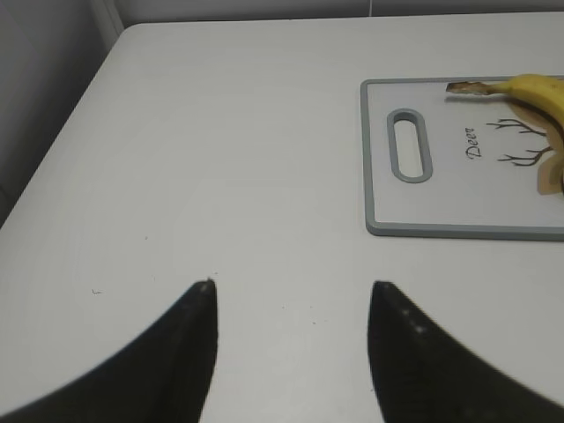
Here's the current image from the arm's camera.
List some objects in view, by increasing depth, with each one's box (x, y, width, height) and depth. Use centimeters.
1. gray cutting board: [361, 78, 203, 163]; 43.1 cm
2. yellow banana: [447, 74, 117, 55]; 45.4 cm

